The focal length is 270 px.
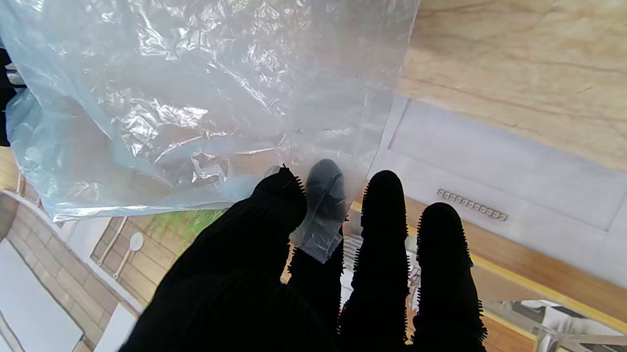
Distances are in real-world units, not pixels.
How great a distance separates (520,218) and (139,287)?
54.2 centimetres

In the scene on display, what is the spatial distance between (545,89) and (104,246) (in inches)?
24.56

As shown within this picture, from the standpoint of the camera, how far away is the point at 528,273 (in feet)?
0.980

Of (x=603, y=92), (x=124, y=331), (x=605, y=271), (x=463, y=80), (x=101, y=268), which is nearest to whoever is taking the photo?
(x=603, y=92)

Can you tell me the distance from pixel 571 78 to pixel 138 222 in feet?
1.822

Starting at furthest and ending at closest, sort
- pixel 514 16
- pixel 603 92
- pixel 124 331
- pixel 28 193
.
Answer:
1. pixel 28 193
2. pixel 124 331
3. pixel 603 92
4. pixel 514 16

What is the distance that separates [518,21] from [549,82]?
6.8cm

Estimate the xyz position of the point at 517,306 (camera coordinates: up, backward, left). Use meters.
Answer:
(-0.136, -0.296, -0.236)

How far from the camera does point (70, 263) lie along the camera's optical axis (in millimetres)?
486

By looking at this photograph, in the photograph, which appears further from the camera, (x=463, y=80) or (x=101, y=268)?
(x=101, y=268)

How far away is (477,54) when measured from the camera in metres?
0.194

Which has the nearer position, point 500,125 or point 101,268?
point 500,125

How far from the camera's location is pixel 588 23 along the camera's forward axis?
131 mm

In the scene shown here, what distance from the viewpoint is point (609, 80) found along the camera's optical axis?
160 millimetres

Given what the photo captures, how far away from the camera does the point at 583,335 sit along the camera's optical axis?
0.276 metres

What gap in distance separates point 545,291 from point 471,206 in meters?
0.117

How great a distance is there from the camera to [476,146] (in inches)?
12.60

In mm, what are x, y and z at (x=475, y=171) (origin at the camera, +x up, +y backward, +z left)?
(17, -321, -203)

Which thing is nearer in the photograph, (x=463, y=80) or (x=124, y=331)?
(x=463, y=80)

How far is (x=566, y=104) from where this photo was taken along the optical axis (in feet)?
0.667

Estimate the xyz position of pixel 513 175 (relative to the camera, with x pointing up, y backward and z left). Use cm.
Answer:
(1.1, -30.9, -24.0)

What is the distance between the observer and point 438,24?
0.182 m

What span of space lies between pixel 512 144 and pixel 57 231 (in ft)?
2.522
